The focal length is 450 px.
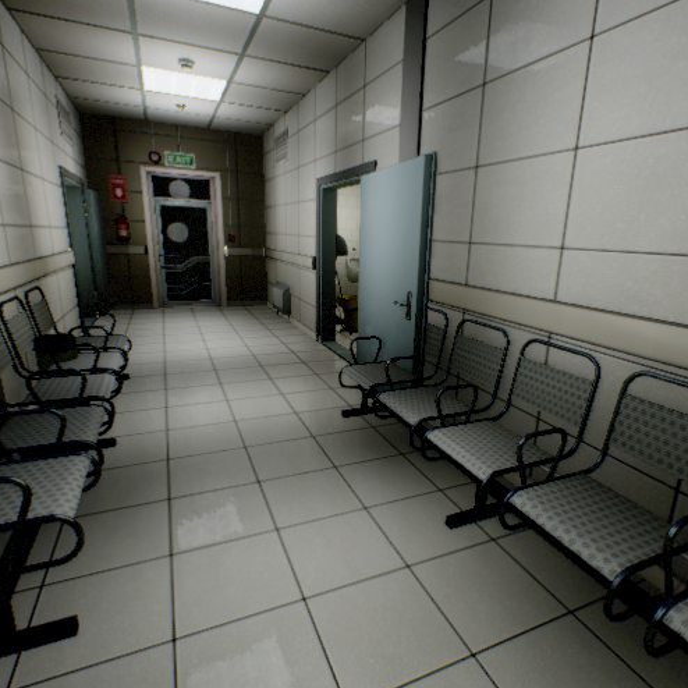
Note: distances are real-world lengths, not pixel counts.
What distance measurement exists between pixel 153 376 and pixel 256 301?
16.1 feet

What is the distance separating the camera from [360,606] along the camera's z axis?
1823 mm

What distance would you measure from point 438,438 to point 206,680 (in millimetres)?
1429

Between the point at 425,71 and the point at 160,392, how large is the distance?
11.7ft

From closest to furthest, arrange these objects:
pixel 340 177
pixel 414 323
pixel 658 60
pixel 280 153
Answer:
pixel 658 60, pixel 414 323, pixel 340 177, pixel 280 153

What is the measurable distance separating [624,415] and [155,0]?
4.64 m

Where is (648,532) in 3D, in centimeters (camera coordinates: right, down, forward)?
(113, 70, 154)

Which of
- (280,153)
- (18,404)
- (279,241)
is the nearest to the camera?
(18,404)

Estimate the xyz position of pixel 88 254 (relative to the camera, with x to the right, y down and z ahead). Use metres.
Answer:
(-4.08, -1.44, 7.60)

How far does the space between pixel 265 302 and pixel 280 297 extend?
181 cm

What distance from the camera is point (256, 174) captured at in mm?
9016

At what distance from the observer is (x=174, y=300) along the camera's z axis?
9.16 m

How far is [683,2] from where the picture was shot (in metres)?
1.69

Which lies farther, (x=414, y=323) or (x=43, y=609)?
(x=414, y=323)

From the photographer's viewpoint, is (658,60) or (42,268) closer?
(658,60)

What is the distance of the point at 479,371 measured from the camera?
286 cm

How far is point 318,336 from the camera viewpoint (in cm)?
639

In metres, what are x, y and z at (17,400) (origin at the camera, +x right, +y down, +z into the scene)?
(-2.44, 0.43, 3.56)

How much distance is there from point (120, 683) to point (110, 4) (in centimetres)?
485

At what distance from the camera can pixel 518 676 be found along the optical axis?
1503 mm

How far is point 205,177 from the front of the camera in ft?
28.9

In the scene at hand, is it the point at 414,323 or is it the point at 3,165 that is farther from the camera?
the point at 3,165

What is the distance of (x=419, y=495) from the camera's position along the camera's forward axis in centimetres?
262
